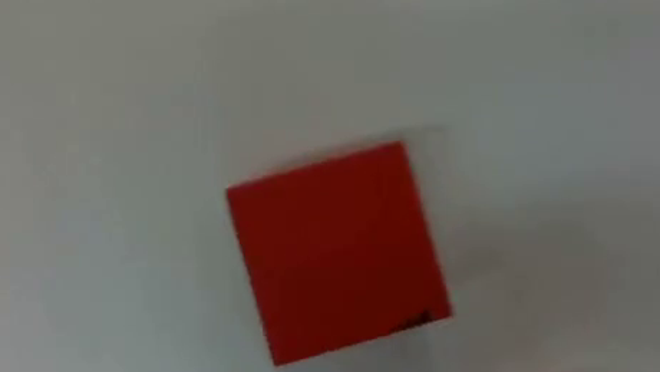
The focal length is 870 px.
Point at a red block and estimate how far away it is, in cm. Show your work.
Position in the image: (333, 236)
Edge pixels: (313, 164), (364, 341)
Size in pixels = √((364 − 313)² + (341 − 164)²) = 184 px
True size ≈ 4.8 cm
Depth = focal length × true size ÷ size in pixels = 870 × 4.8 ÷ 184 = 22.7 cm
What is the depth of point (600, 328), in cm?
28.9
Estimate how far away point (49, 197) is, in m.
0.267
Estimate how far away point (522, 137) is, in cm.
28.3
